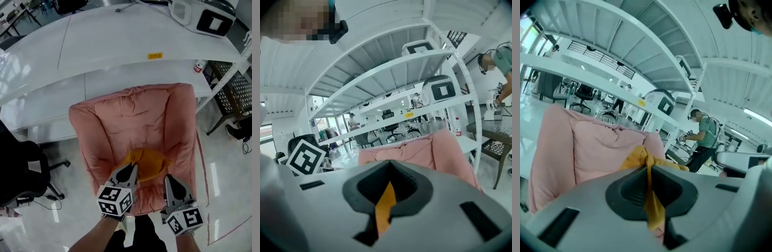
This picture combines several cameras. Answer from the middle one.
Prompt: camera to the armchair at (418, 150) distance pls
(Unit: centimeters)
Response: 40.7 centimeters

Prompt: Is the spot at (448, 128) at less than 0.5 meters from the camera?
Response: no

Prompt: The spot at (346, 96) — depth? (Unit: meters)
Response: 0.774 meters

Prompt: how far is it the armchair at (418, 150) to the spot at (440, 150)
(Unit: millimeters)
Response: 128 millimeters

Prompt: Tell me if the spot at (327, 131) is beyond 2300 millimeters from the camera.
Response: yes

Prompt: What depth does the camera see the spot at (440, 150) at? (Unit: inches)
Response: 13.5 inches

